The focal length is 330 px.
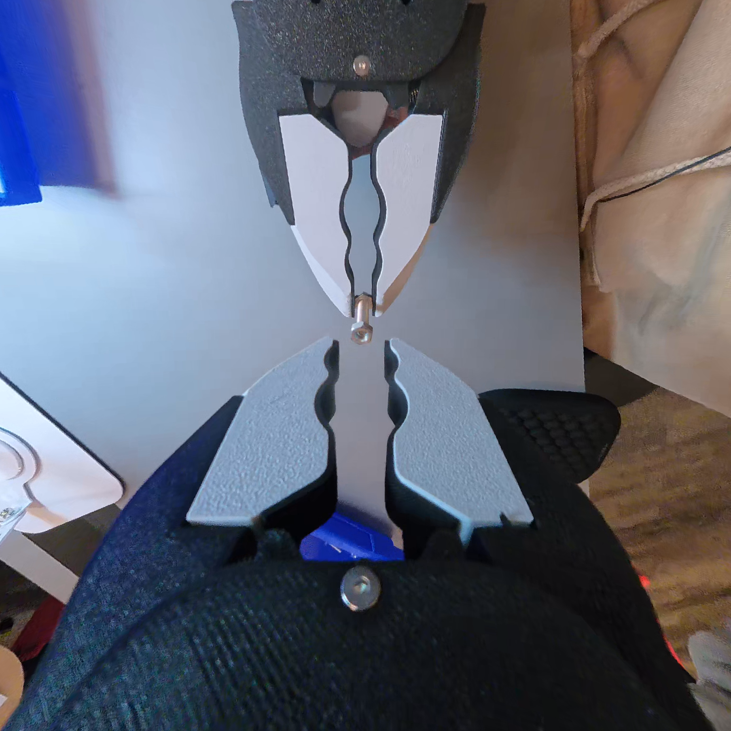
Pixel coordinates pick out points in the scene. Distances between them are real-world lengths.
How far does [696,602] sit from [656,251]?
3.038 meters

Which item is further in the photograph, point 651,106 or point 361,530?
point 361,530

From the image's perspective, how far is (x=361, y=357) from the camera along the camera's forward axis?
1.056ft

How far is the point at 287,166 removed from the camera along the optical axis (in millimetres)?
137

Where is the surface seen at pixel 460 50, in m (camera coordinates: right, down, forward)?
(0.035, -0.117, 0.122)

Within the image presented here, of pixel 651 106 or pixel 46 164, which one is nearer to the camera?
pixel 651 106

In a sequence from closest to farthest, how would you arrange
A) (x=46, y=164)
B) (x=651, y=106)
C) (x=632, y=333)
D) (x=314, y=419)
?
1. (x=314, y=419)
2. (x=651, y=106)
3. (x=46, y=164)
4. (x=632, y=333)

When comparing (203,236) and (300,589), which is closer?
(300,589)

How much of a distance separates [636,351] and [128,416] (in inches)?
19.51

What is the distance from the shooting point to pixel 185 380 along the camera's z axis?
0.322m

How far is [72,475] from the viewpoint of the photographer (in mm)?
363

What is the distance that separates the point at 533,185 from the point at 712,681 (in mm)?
302

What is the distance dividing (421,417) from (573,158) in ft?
0.916

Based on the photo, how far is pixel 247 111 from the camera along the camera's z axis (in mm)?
127

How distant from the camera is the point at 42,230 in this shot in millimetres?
254

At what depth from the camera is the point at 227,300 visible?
0.289 meters

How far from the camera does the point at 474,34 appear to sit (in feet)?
0.393

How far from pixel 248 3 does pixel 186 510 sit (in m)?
0.160

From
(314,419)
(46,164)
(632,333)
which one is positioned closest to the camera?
(314,419)

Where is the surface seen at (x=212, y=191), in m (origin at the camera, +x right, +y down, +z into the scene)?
(-0.118, -0.133, 0.249)

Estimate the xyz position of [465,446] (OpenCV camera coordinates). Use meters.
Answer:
(0.024, 0.020, 0.080)

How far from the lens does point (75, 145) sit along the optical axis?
0.757 ft

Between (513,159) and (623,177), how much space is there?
0.074 metres
